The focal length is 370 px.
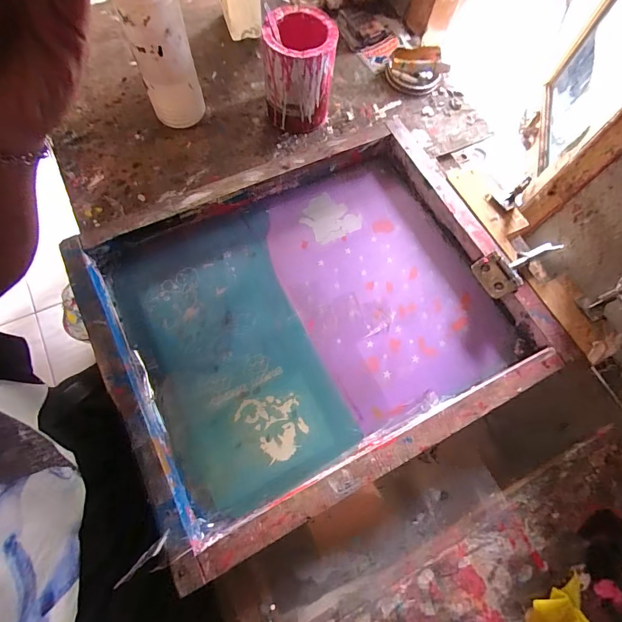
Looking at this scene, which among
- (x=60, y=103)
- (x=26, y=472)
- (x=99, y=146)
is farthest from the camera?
(x=99, y=146)

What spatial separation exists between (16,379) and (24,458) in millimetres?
91

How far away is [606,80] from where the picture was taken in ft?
4.189

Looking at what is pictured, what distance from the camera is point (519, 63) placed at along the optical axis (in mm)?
1339

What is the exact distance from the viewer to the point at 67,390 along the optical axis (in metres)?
0.480

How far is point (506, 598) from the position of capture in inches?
16.66

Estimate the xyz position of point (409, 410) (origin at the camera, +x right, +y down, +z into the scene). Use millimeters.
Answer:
(129, 131, 489)

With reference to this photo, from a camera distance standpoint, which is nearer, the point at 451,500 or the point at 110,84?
the point at 451,500

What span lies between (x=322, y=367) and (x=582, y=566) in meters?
0.386

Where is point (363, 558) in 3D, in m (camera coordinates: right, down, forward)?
(0.061, 0.288, 0.433)

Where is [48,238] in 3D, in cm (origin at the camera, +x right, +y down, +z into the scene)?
(-67.0, -18.5, 95.0)

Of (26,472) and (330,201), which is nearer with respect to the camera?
(26,472)

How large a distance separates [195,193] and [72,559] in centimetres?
45.7

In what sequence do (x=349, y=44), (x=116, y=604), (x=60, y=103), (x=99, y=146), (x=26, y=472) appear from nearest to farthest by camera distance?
(x=60, y=103)
(x=26, y=472)
(x=116, y=604)
(x=99, y=146)
(x=349, y=44)

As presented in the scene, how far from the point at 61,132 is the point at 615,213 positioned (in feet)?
2.835

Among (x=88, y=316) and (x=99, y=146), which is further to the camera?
(x=99, y=146)

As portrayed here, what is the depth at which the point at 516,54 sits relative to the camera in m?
1.310

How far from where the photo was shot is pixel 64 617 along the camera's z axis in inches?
13.66

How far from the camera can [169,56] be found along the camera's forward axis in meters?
0.514

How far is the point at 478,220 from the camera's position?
0.558 meters

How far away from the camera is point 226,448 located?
0.466m

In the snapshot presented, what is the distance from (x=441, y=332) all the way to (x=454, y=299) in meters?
0.058

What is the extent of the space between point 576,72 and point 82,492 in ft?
5.354
